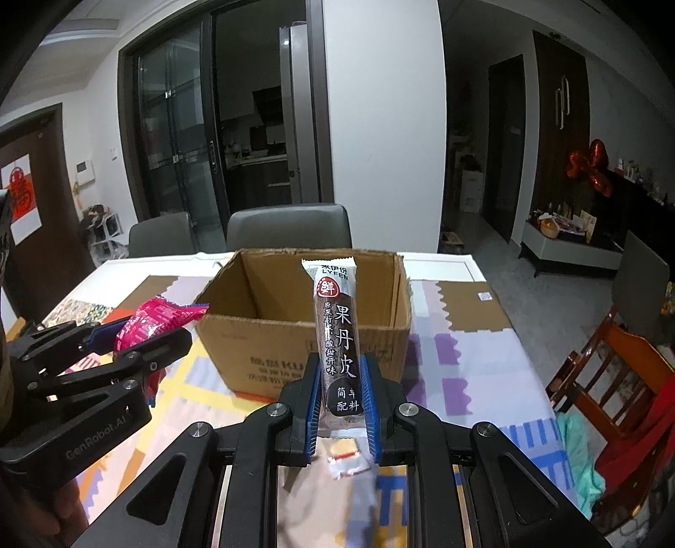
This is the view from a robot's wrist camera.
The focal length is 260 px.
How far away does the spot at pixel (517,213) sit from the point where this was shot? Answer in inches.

Close to 84.3 in.

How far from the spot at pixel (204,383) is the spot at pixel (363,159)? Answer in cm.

Around 123.4 cm, point to point.

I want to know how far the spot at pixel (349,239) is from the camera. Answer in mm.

It's about 709 mm away.

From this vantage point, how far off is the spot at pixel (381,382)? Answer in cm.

The camera is 9.5 cm from the spot at pixel (381,382).

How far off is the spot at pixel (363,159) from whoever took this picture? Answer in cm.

That's 121.5 cm.

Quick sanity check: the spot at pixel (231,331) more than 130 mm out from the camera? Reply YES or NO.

YES

